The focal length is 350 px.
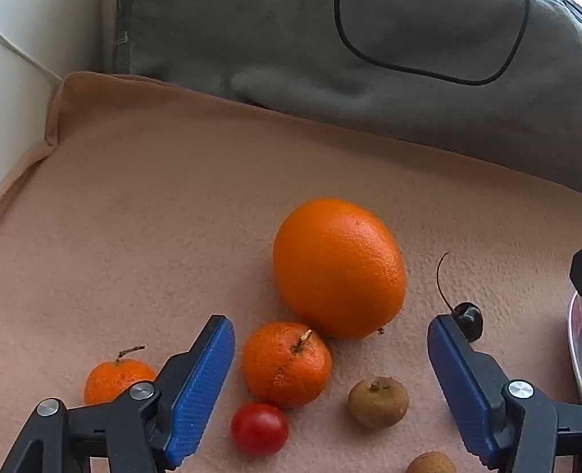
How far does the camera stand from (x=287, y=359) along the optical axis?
143mm

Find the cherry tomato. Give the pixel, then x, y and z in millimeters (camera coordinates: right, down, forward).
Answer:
[259,427], at (-15, 80, 131)

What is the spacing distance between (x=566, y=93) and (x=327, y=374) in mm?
312

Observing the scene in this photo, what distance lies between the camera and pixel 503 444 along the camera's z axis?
56 mm

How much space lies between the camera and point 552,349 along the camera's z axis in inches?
7.68

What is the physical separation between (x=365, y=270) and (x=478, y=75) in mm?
206

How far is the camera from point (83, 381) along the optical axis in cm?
13.9

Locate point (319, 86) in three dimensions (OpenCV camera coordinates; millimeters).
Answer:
(21, -126, 274)

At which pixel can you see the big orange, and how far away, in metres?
[339,267], 0.155 metres

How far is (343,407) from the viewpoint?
0.519 feet

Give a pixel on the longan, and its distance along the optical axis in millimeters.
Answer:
[378,402], 142 millimeters

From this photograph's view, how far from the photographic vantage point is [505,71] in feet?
0.756

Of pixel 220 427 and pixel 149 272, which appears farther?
pixel 149 272

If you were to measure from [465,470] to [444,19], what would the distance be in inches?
11.94

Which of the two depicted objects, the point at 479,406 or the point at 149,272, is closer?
the point at 479,406

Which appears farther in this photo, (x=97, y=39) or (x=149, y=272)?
(x=97, y=39)

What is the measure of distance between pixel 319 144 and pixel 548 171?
0.849 ft

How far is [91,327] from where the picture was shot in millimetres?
158

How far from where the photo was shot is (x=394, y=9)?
21.1 centimetres

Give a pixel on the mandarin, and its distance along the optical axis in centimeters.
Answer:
(286, 364), 14.3 centimeters

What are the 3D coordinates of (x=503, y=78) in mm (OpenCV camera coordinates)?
(176, -135, 233)
